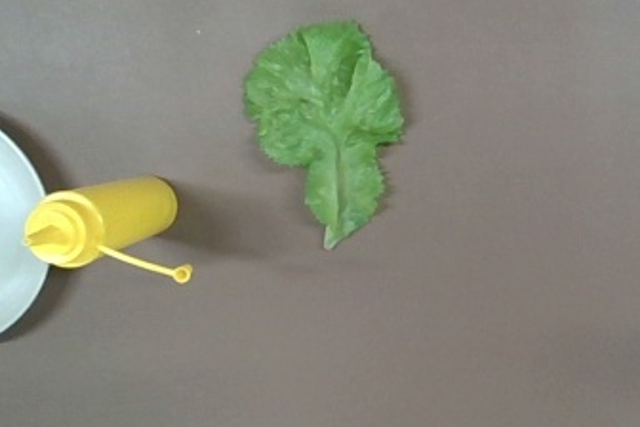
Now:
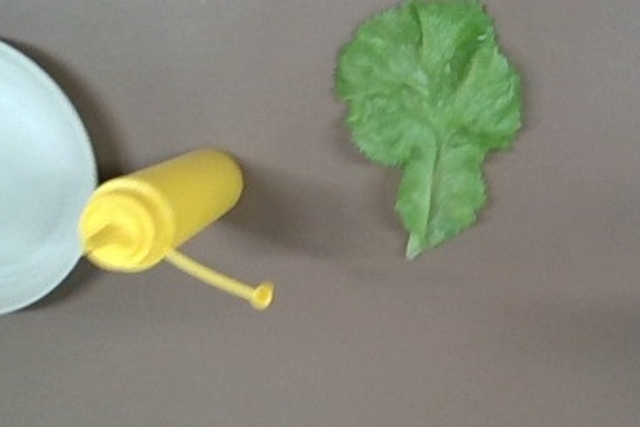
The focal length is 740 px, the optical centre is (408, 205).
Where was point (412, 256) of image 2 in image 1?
[330, 247]
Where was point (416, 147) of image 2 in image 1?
[316, 149]
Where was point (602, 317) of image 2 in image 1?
[504, 281]
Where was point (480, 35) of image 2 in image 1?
[359, 49]
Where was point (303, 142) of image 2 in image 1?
[225, 160]
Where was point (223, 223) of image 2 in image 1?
[165, 239]
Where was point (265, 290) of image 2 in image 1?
[184, 270]
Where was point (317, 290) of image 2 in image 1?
[253, 289]
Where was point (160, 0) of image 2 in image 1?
[91, 56]
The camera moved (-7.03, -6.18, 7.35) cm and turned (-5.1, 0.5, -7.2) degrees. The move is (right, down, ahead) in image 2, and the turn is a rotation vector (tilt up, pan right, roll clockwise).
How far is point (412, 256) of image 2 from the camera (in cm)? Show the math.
In image 1: (330, 247)
Lens distortion: small
With the camera's turn undone = (330, 247) rotated by (5.1, -0.5, 7.2) degrees = (323, 171)
Shift in x = 323 - 412 = -89 px
Pixels from centre = 323 - 408 = -85 px
Depth = (focal length · move right - pixels from centre · move ahead) / shift = (740 · (-7.03) - (-85) · 7.35) / (-89) = (-5202.2 - (-624.75)) / (-89) = -4577.45 / (-89) = 51.4 cm
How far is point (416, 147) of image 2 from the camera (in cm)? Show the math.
In image 1: (316, 149)
Lens distortion: small
With the camera's turn undone = (316, 149) rotated by (5.1, -0.5, 7.2) degrees = (320, 70)
Shift in x = 320 - 416 = -96 px
Pixels from centre = 320 - 408 = -88 px
Depth = (focal length · move right - pixels from centre · move ahead) / shift = (740 · (-7.03) - (-88) · 7.35) / (-96) = (-5202.2 - (-646.8)) / (-96) = -4555.4 / (-96) = 47.5 cm
